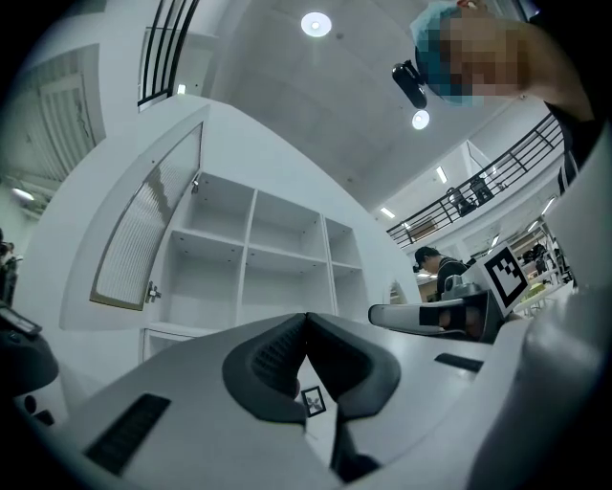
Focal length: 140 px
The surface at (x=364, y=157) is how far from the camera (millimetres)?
4343 millimetres.

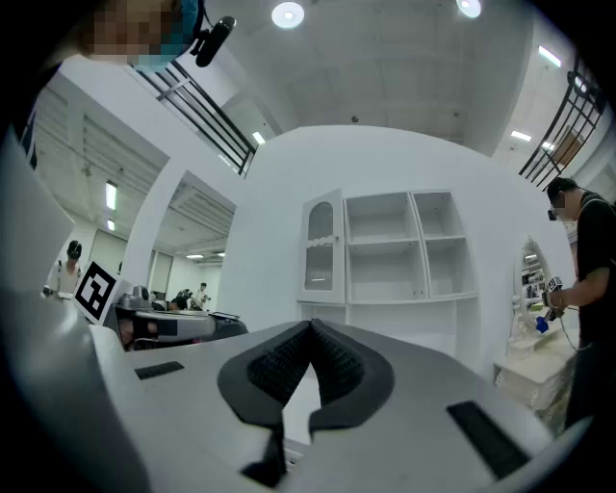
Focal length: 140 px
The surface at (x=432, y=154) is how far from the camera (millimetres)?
1063 millimetres.

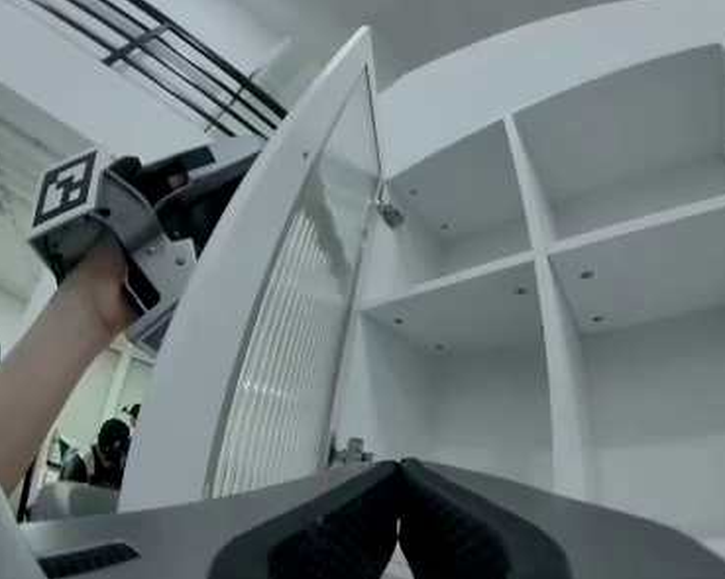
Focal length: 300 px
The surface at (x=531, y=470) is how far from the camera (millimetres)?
367 millimetres.

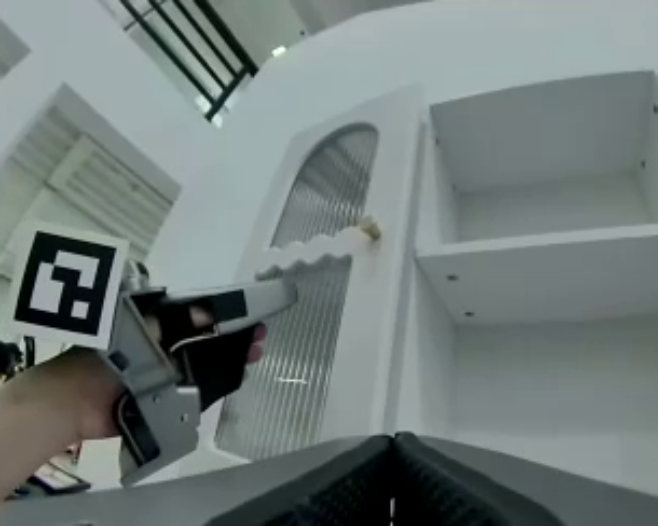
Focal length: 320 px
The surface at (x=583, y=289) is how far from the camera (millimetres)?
351 millimetres.

